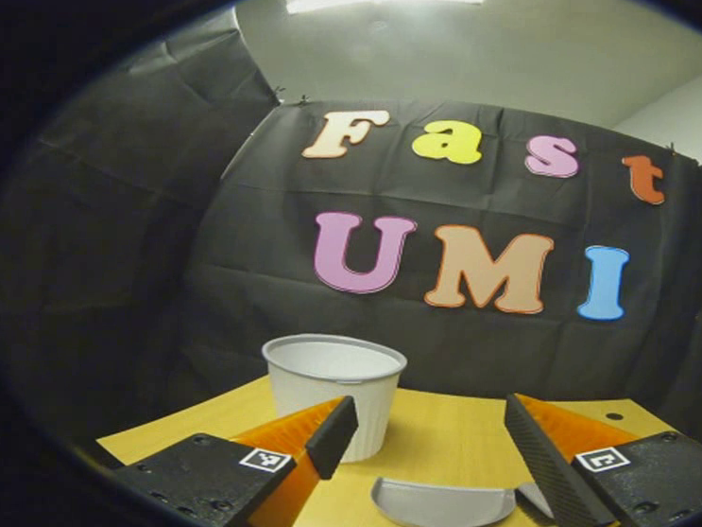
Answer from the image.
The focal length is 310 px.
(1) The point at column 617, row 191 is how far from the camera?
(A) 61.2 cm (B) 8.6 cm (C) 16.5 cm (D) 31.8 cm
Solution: (A) 61.2 cm
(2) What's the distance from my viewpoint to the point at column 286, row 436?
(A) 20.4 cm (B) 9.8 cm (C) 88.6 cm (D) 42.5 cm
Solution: (B) 9.8 cm
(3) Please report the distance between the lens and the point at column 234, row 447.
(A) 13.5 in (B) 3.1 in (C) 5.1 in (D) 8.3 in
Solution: (B) 3.1 in
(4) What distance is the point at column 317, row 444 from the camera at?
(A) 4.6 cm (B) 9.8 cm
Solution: (B) 9.8 cm
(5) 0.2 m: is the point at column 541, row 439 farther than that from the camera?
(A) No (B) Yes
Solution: (A) No
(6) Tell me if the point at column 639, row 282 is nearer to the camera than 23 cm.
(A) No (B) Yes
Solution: (A) No
